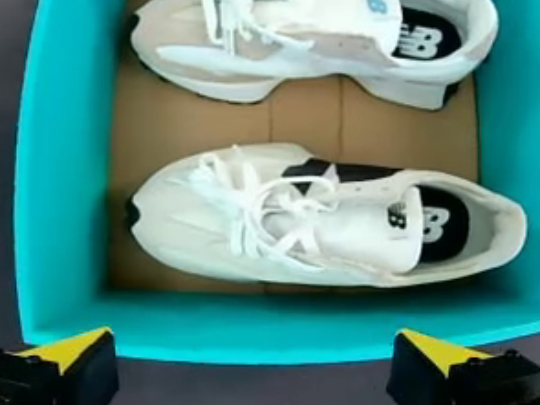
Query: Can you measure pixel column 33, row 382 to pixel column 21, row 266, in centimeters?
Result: Pixel column 33, row 382 and pixel column 21, row 266 are 15.4 cm apart.
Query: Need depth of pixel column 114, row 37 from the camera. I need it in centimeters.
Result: The distance between the lens and pixel column 114, row 37 is 30.7 cm.
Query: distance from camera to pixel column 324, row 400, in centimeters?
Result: Judging by eye, pixel column 324, row 400 is 34.0 cm from the camera.
